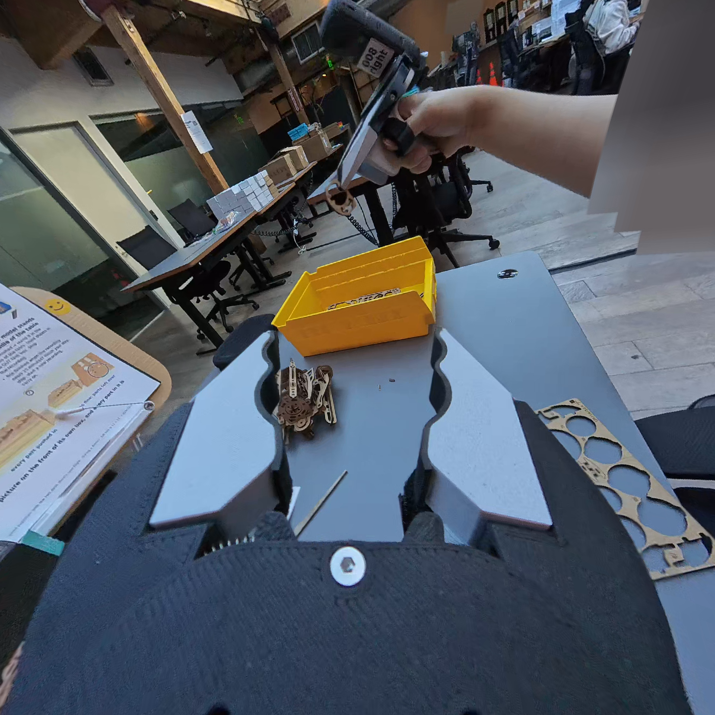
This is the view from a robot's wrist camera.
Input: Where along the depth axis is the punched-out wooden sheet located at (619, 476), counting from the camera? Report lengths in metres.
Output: 0.28
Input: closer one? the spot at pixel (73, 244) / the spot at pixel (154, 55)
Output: spot at pixel (73, 244)
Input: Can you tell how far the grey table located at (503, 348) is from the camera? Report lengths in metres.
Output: 0.44
